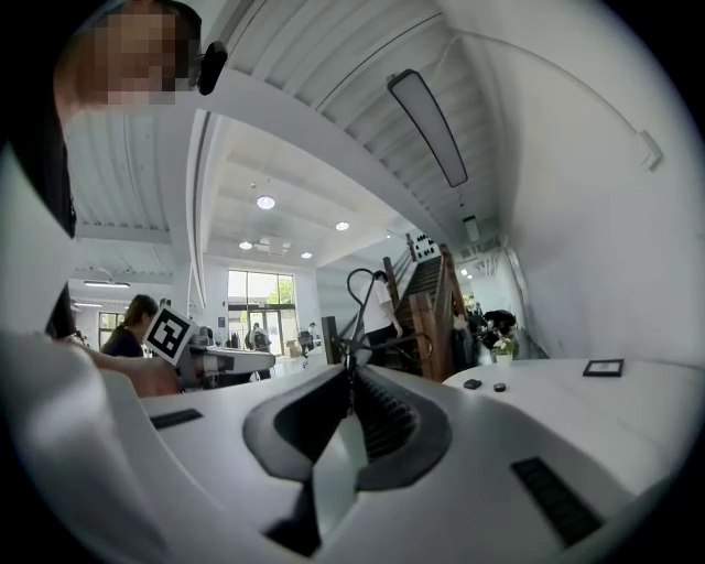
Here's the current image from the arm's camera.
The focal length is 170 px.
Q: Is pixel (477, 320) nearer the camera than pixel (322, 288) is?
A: No.
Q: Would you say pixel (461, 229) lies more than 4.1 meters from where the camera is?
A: No.
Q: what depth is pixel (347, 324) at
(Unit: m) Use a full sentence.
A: Pixel (347, 324) is at a depth of 2.56 meters.
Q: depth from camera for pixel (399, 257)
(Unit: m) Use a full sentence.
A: Pixel (399, 257) sits 4.86 meters from the camera.
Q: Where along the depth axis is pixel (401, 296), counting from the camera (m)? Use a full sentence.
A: From the lens, pixel (401, 296) is about 4.00 meters away.
